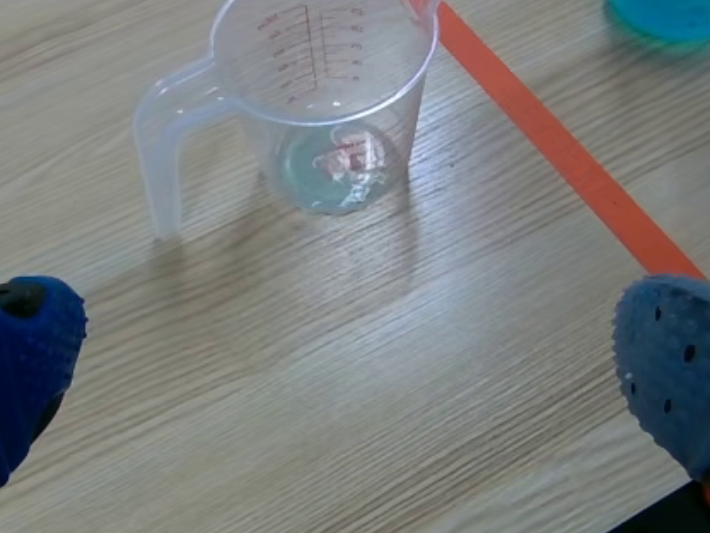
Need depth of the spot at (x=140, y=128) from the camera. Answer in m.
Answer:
around 0.275 meters
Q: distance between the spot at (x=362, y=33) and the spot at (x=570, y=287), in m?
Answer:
around 0.150 meters
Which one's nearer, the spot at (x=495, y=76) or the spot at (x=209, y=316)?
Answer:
the spot at (x=209, y=316)
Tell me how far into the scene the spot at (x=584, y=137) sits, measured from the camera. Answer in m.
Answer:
around 0.349 meters
